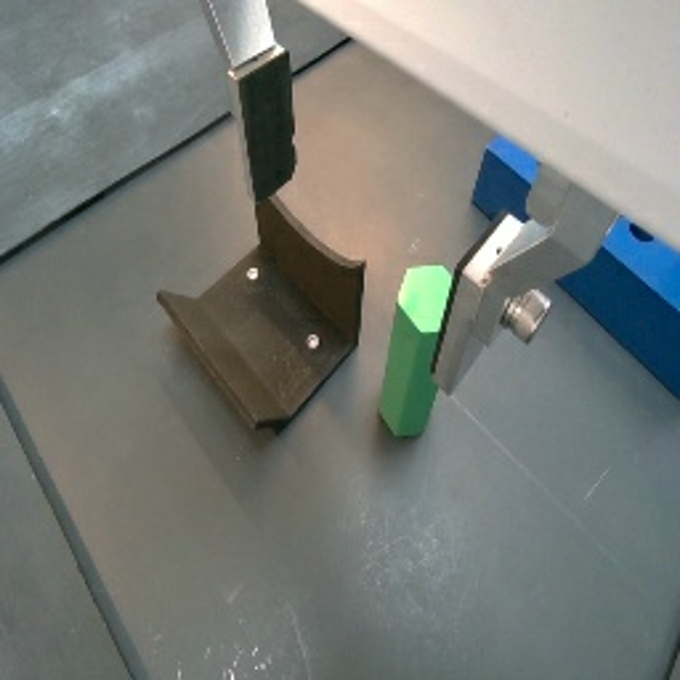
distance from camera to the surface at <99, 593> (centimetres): 25.7
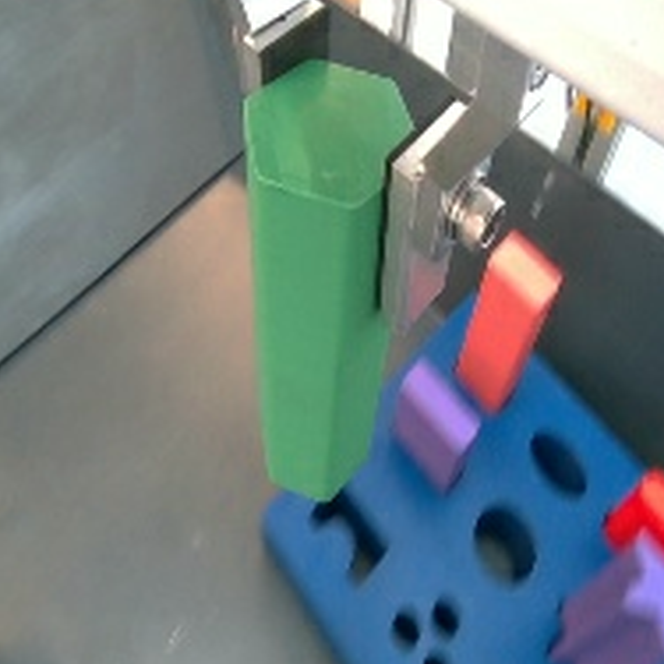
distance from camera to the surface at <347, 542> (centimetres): 37.2
